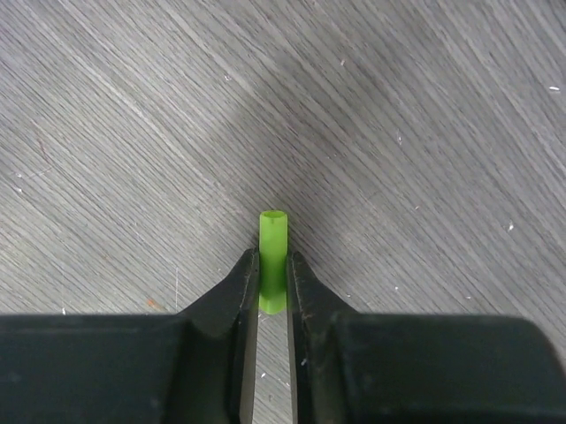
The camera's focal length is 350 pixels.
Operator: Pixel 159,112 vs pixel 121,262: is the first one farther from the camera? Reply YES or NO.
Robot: NO.
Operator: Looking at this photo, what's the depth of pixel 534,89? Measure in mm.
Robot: 125 millimetres.
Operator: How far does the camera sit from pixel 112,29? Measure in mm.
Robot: 125 millimetres.
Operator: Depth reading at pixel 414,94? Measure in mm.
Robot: 128 millimetres.
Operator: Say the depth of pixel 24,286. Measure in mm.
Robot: 162 millimetres.
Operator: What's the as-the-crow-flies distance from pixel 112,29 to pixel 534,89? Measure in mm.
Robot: 155 millimetres.
